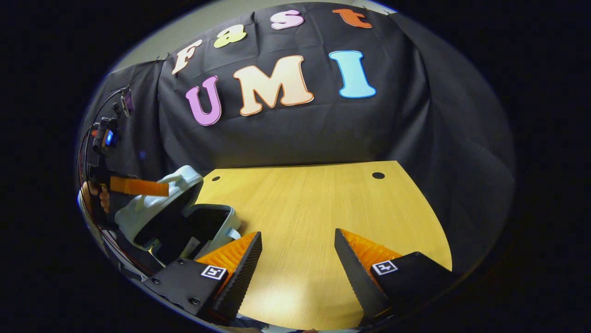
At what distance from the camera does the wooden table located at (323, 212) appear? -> 44.7 cm
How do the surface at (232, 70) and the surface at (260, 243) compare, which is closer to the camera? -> the surface at (260, 243)
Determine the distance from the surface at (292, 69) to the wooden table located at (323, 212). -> 69.4 cm
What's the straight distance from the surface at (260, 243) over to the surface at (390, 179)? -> 59.4 cm
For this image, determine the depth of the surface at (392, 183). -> 50.8 cm
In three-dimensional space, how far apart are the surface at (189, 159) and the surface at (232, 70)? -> 69.8 cm
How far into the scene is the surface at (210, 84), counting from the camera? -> 55.3 cm
